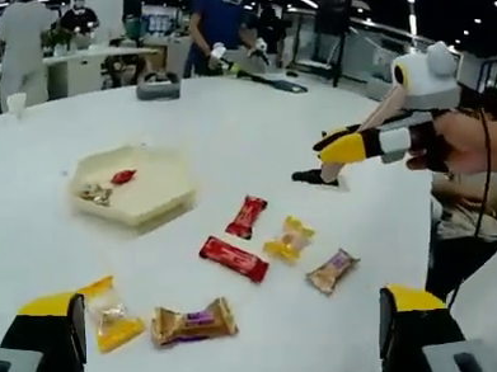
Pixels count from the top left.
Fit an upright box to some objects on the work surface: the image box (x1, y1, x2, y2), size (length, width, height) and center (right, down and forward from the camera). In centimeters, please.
- gold wrapped candy bar: [151, 297, 238, 347]; [8.3, 3.4, 2.5]; [-5.1, 13.4, 23.4] cm
- gold wrapped candy bar: [306, 249, 360, 296]; [7.7, 3.4, 1.6]; [11.4, 11.1, 32.8] cm
- yellow wrapped candy: [263, 216, 315, 263]; [6.7, 4.4, 1.8]; [5.9, 7.6, 36.6] cm

